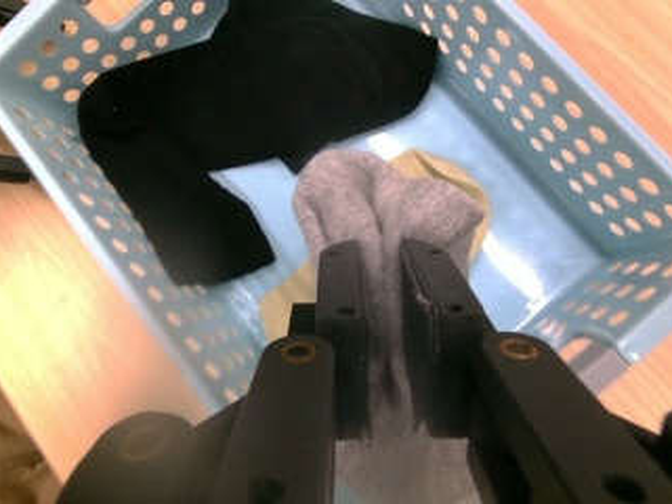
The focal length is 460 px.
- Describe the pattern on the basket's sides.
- The basket's sides have rows of small round or oval holes.
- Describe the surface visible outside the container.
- It is a light brown surface that looks like wood.
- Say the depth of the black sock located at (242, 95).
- Approximately 27.9 cm.
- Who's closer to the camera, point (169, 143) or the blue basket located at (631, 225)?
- It's the blue basket located at (631, 225).
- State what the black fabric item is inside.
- The black fabric item is inside a light blue plastic basket.
